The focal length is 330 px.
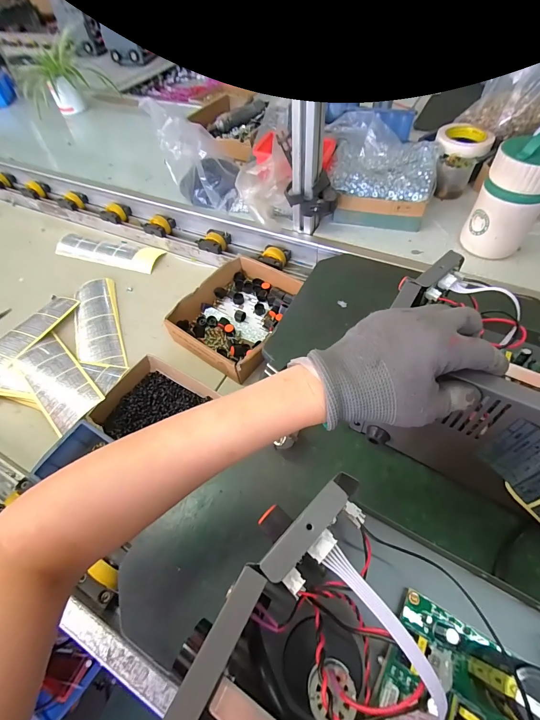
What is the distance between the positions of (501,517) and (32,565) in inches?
15.66

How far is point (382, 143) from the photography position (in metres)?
0.661

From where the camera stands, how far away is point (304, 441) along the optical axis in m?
0.396

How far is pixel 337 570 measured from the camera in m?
0.189

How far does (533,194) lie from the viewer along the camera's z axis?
470mm

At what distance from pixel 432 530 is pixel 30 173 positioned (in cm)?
120.7

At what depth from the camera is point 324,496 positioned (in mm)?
201

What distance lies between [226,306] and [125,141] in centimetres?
86.6

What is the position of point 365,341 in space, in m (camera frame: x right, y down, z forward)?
(0.067, -0.013, 0.230)

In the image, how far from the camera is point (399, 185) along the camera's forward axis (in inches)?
23.28

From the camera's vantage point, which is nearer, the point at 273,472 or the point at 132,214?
the point at 273,472

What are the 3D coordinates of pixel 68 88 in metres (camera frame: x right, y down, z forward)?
(-0.662, -0.890, 1.077)

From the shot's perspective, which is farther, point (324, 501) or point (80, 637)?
point (80, 637)

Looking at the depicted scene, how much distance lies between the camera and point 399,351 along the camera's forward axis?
0.214m

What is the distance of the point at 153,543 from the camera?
0.340m

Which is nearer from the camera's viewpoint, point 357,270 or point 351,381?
point 351,381

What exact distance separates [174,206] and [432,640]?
0.831 metres

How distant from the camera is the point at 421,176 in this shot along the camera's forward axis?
0.595 meters

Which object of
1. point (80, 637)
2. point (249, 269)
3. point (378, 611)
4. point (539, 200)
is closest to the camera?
point (378, 611)

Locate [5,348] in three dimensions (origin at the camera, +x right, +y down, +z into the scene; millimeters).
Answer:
(-487, -22, 605)

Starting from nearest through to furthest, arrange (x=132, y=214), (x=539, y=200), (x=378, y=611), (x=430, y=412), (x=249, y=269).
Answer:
(x=378, y=611) < (x=430, y=412) < (x=539, y=200) < (x=249, y=269) < (x=132, y=214)

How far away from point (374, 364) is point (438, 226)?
0.545m

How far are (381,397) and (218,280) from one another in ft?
1.647
